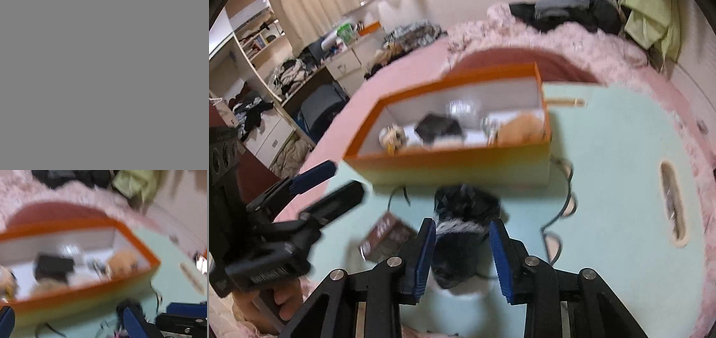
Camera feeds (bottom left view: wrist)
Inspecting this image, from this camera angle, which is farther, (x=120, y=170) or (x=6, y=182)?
(x=120, y=170)

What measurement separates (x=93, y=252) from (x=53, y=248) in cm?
8.2

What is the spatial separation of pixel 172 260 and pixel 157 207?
0.797m

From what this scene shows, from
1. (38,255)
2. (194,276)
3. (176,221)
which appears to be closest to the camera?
(38,255)

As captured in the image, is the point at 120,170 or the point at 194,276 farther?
the point at 120,170

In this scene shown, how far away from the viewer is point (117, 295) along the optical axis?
24.7 centimetres

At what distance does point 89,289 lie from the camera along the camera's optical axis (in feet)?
0.633

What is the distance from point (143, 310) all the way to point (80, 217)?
0.871ft

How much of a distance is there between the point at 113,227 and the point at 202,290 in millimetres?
265

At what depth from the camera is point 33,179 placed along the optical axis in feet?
2.801

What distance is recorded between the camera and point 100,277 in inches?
11.24

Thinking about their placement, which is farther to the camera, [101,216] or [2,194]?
[2,194]

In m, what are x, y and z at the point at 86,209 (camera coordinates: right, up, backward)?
(-0.043, 0.122, -0.428)

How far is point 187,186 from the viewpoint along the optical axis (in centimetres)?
85.1

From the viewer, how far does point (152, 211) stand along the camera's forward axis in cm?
112.5

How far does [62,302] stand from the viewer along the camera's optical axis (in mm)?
181

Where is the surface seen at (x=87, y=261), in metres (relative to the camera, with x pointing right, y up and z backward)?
(-0.030, -0.014, -0.303)

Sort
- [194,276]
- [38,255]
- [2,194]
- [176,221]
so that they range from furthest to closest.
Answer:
1. [176,221]
2. [2,194]
3. [194,276]
4. [38,255]

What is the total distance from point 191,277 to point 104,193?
852 millimetres

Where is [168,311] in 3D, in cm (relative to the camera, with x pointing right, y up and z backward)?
(7.7, -6.3, -16.8)

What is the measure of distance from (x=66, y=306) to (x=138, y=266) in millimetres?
159

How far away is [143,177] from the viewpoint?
99.8cm

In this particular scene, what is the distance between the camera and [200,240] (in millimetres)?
841
